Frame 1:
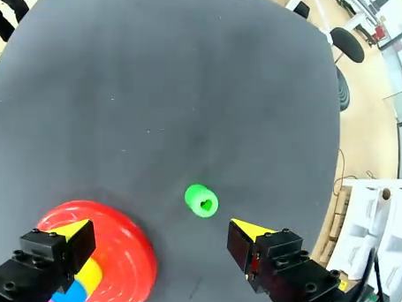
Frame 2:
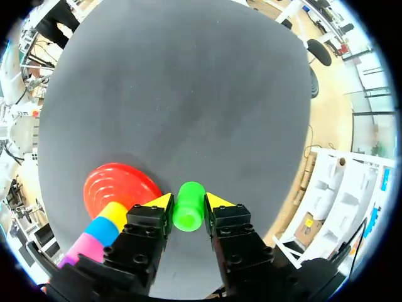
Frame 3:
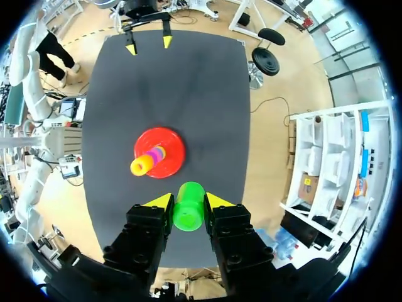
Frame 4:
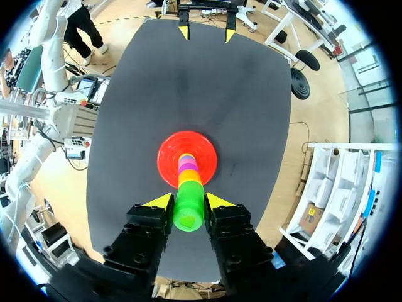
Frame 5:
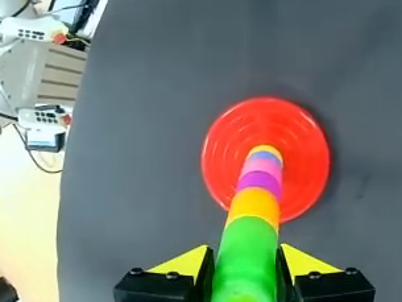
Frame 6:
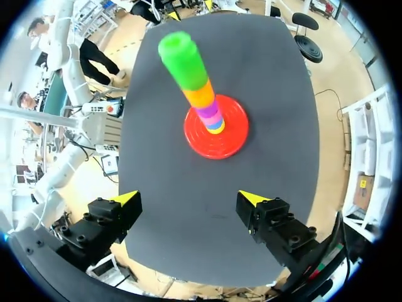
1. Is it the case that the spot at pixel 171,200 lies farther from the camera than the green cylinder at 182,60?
Yes.
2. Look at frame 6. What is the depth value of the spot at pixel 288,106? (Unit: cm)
The depth is 29.3 centimetres.
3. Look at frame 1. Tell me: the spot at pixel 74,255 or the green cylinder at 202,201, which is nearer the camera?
Pretty sure it's the spot at pixel 74,255.
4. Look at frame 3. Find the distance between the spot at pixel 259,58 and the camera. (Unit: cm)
It's about 87.1 centimetres away.
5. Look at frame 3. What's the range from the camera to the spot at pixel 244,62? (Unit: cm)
Somewhere near 46.1 centimetres.
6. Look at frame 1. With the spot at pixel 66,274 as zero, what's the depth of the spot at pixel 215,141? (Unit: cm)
17.0 centimetres, approximately.
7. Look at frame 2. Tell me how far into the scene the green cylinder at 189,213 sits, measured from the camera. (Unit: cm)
8.4 centimetres.
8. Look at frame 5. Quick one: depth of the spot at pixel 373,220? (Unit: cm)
Looks like 32.8 centimetres.
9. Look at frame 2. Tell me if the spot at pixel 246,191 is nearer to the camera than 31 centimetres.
Yes.
